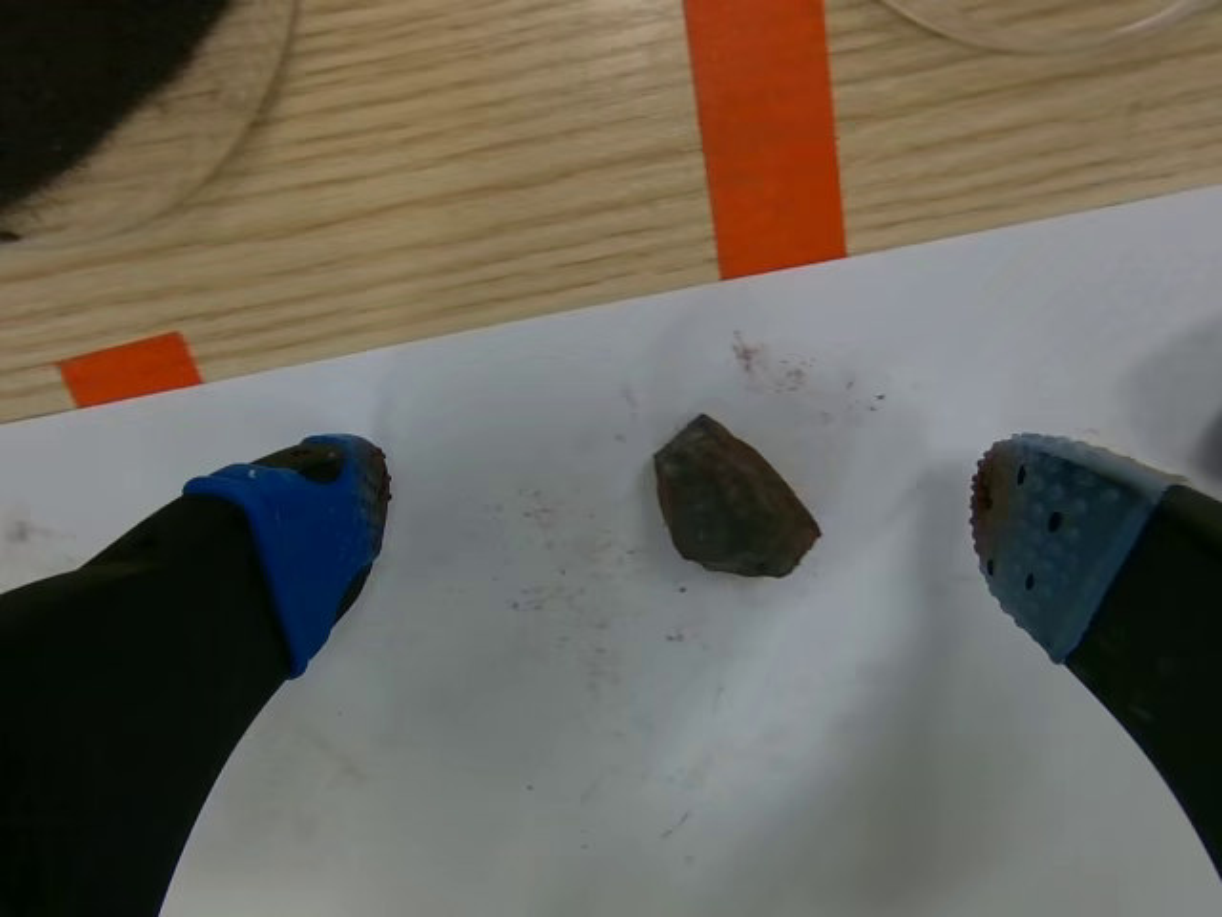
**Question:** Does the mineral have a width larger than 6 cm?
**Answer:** No

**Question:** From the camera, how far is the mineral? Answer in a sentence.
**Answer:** Its depth is about 10.8 cm.

